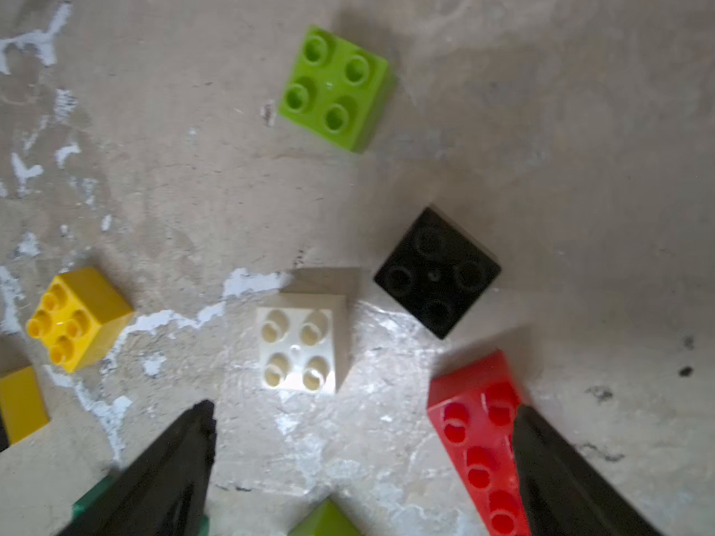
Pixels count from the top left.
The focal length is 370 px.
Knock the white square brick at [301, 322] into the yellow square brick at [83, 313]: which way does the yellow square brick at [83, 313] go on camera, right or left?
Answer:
left
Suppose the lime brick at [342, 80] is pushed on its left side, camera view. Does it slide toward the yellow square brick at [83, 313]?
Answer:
no
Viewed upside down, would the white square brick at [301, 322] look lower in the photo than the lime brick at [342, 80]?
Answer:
no
